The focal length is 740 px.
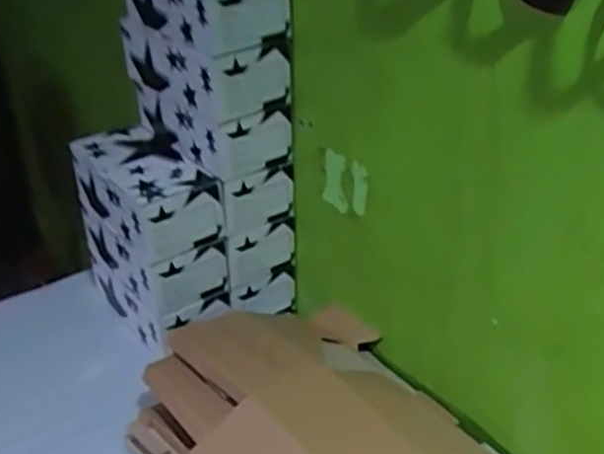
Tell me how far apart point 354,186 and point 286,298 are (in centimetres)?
31.6

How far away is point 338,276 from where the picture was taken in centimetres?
112.7

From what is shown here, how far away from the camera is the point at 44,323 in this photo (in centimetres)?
123.2

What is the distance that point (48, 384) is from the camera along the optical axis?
1.093m

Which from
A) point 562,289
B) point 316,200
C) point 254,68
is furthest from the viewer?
point 316,200

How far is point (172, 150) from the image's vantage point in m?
1.166

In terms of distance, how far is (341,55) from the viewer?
95.5 centimetres

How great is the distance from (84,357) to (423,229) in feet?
1.852

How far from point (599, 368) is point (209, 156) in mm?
585

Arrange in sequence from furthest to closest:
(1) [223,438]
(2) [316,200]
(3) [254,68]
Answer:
(2) [316,200] > (3) [254,68] > (1) [223,438]

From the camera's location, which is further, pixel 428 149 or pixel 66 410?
pixel 66 410

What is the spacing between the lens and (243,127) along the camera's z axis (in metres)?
1.036

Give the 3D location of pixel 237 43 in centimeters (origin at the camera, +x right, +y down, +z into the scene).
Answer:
(-8.4, -24.1, 96.3)

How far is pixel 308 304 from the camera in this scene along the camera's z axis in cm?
121.3

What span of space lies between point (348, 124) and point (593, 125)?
39.7cm

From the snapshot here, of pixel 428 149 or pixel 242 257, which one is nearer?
pixel 428 149

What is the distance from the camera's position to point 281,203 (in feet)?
3.733

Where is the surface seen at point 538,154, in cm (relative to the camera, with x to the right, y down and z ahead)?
(23.7, -7.3, 73.5)

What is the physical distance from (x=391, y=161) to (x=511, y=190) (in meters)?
0.202

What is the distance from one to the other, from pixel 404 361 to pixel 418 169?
0.286 m

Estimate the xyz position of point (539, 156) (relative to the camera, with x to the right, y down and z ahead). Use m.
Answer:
(0.238, -0.071, 0.735)

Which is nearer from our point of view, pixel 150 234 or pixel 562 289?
pixel 562 289

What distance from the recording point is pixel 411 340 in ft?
3.356
